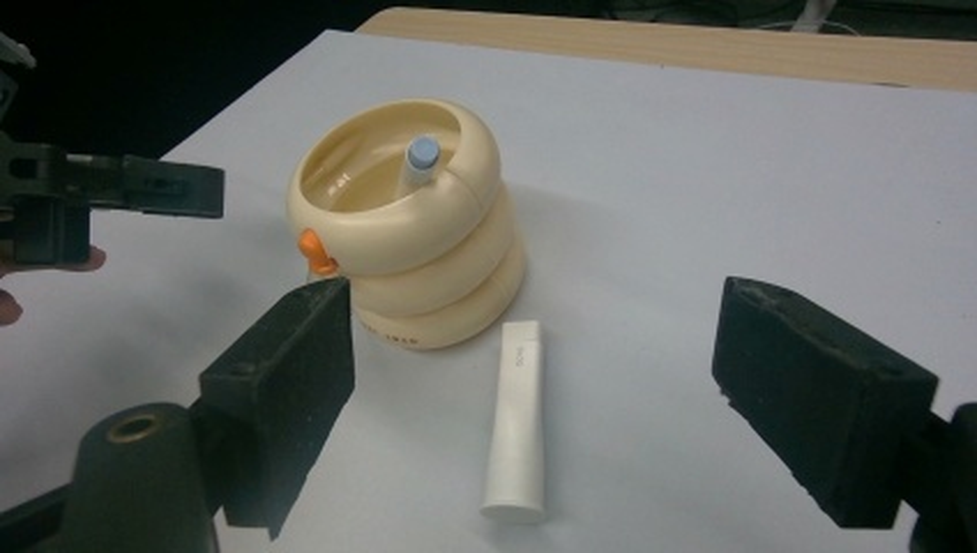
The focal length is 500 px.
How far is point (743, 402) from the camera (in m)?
0.090
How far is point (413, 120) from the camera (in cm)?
25.5
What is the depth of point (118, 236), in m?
0.411
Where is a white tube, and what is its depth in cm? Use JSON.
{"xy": [514, 505], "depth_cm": 18.9}
